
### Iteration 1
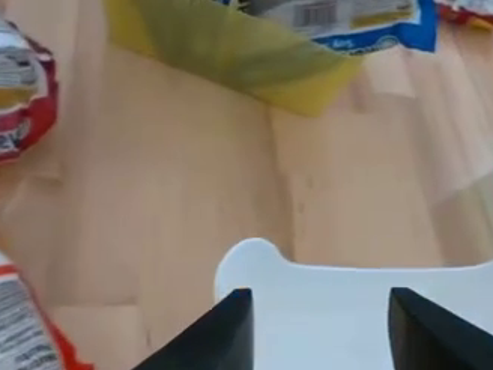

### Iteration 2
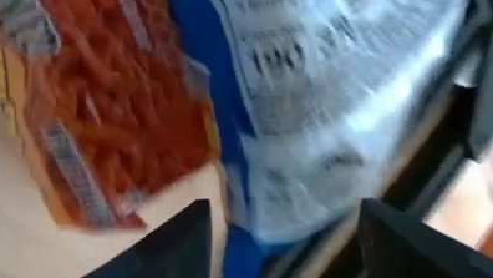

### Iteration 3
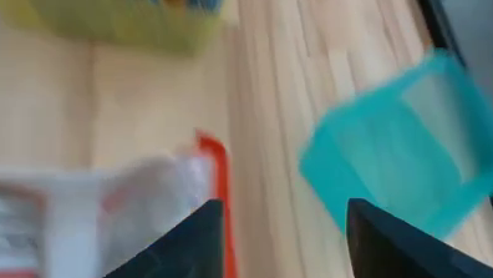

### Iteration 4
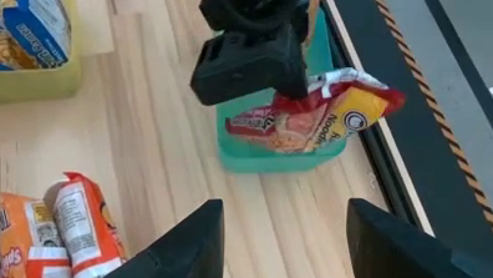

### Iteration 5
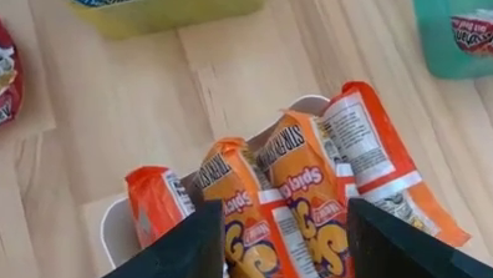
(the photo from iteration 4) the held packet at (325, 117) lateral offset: right 47 mm
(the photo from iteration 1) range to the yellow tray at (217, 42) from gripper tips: 260 mm
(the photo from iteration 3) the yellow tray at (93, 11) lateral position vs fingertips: left 134 mm
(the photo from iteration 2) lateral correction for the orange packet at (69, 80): left
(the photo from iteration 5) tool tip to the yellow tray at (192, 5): 302 mm
